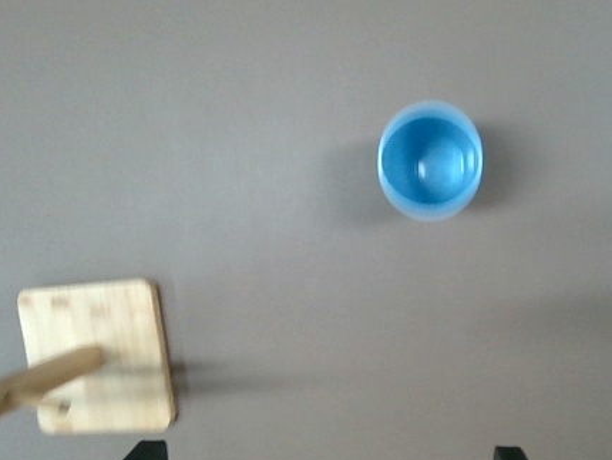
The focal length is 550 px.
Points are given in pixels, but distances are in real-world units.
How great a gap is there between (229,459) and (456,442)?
9.40 inches

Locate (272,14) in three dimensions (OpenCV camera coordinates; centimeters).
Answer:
(-3.0, -20.1, 53.8)

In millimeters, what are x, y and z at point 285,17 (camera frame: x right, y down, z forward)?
(-18, -198, 535)

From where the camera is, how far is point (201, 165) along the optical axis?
56.6 cm

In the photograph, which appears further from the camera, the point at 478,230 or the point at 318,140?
the point at 318,140

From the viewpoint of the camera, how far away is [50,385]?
0.51 meters

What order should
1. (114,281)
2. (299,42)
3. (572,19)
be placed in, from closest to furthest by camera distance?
(572,19)
(299,42)
(114,281)

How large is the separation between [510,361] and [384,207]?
7.40 inches

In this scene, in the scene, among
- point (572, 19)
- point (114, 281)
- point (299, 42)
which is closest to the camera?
point (572, 19)

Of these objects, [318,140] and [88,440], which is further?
[88,440]

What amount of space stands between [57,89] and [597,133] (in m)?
0.53

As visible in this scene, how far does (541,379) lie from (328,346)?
208 mm

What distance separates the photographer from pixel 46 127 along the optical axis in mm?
609

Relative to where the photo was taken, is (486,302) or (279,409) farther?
(279,409)

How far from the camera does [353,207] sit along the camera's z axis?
529 mm

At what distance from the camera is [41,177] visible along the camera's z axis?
0.61 meters

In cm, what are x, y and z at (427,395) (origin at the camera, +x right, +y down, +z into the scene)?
(11.9, 16.1, 52.0)

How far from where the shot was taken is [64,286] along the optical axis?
61.1cm

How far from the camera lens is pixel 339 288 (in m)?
0.54

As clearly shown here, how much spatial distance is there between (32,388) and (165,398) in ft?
0.44

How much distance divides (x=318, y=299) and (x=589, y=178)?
0.28 metres

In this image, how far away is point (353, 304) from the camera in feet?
1.75

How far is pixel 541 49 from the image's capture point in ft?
1.56
